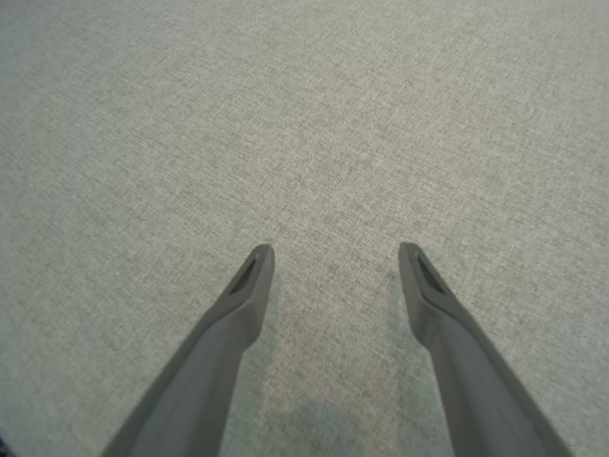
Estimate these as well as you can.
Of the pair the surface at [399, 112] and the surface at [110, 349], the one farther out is the surface at [399, 112].
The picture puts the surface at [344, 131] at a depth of 0.15 m.
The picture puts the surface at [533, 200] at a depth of 0.13 m.
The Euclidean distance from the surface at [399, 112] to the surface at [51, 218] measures 0.17 m.
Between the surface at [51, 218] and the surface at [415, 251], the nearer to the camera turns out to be the surface at [415, 251].
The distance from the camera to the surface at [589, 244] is 0.12 m.
